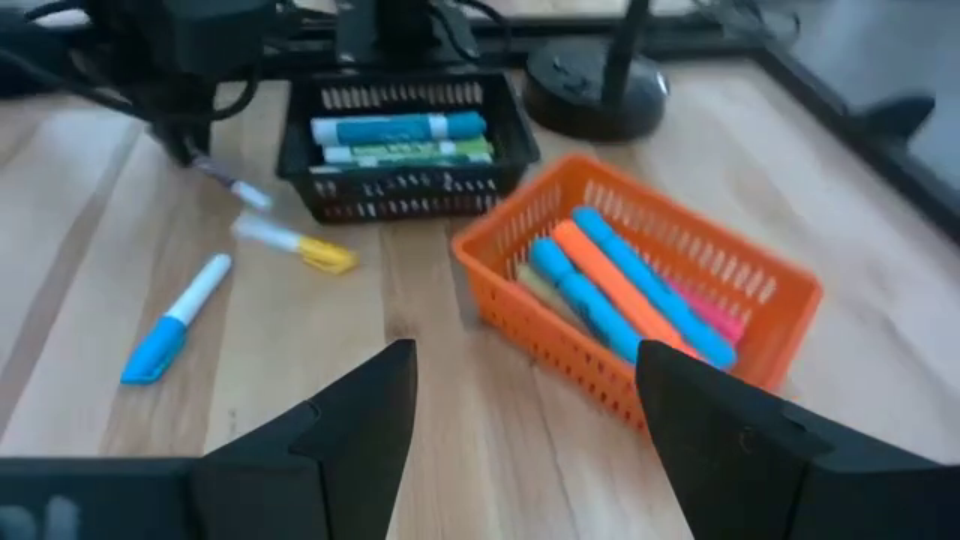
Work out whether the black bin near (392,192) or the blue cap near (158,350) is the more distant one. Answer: black bin
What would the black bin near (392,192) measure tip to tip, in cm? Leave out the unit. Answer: 15.7
